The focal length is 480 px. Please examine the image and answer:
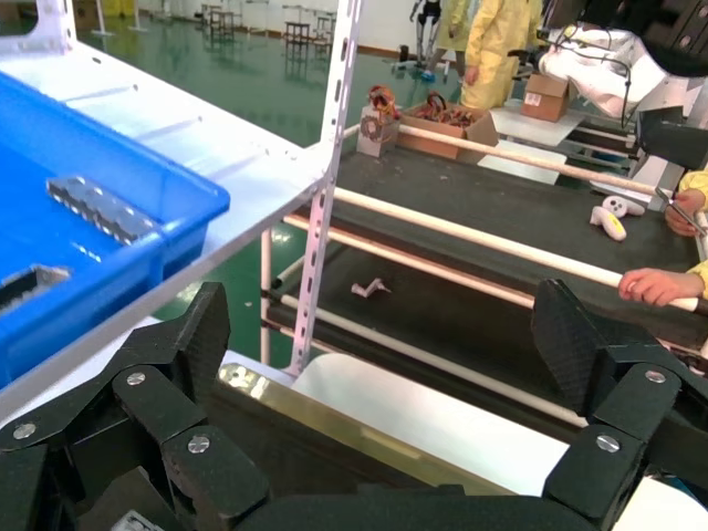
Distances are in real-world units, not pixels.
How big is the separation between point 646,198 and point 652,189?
0.052 meters

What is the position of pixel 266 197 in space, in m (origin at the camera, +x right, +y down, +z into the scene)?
(-0.103, -0.080, 0.565)

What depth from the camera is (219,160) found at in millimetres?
621

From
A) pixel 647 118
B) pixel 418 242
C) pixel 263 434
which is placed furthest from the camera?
pixel 647 118

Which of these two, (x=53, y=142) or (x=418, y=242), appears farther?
(x=418, y=242)

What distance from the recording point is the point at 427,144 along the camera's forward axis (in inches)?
69.73

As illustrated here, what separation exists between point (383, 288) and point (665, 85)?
1321 millimetres

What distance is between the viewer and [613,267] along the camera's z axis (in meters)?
1.174

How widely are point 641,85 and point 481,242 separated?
81.3 cm

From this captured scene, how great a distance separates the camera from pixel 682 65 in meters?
0.279

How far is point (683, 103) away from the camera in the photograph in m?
1.816

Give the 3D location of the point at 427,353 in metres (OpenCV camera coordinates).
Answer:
(0.208, 0.249, 1.363)

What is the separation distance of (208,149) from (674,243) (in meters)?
1.272

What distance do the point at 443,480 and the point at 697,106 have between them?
189.5 centimetres

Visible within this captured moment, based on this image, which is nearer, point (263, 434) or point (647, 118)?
point (263, 434)

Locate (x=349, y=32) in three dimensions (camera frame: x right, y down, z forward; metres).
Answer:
(-0.006, -0.271, 0.561)

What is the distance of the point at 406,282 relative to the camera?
1688 millimetres

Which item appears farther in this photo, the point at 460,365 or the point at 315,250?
the point at 460,365

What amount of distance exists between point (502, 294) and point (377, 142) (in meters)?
0.794

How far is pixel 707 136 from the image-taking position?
1727mm

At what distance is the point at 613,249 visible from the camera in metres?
1.250

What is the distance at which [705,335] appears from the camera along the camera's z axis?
3.202ft

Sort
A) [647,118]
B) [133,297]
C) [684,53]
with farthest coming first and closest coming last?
[647,118], [133,297], [684,53]
